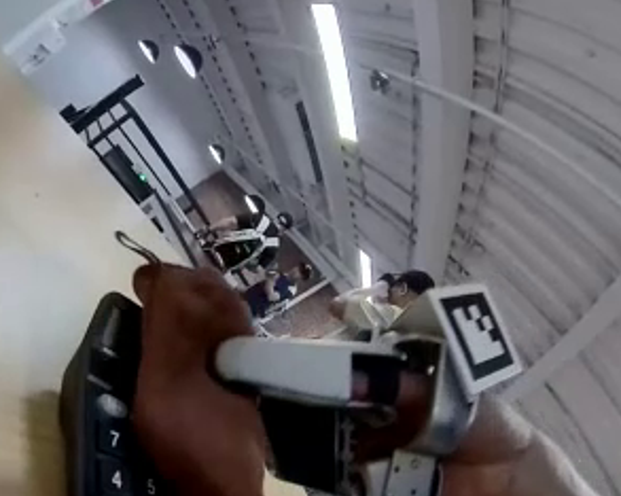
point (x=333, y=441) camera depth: 19 cm
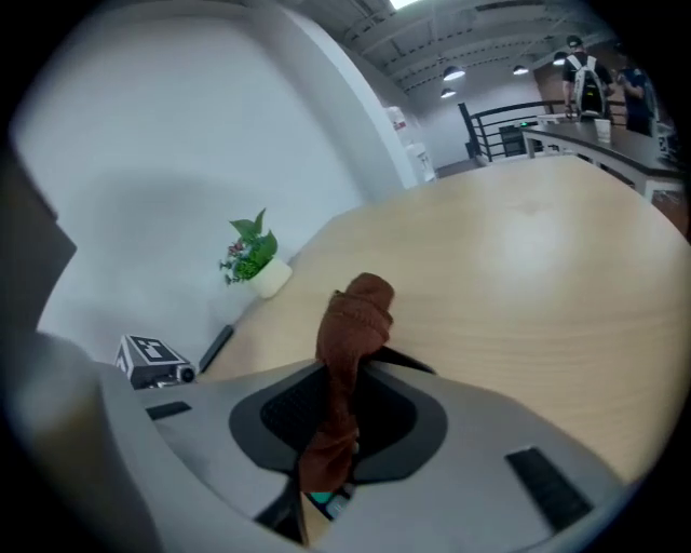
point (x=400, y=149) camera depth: 111 cm
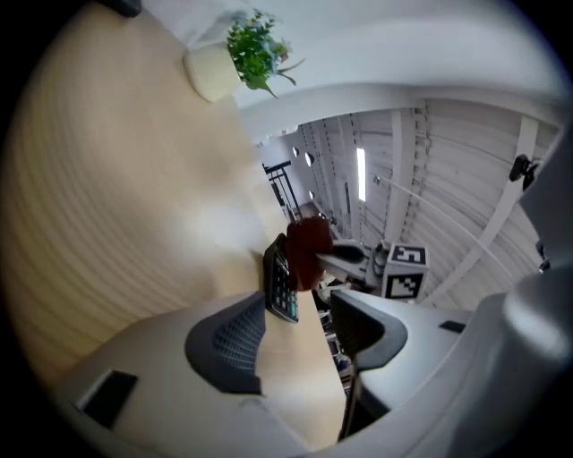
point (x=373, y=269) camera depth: 19 cm
